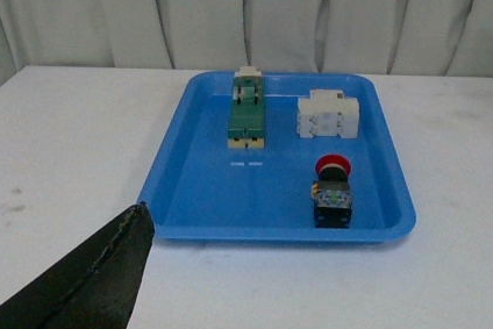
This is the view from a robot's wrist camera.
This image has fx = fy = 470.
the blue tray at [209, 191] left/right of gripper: Left
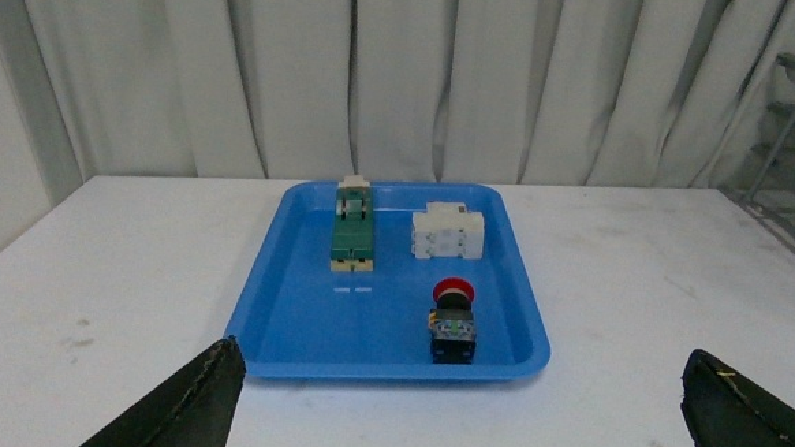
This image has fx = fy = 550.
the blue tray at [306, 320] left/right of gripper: Left
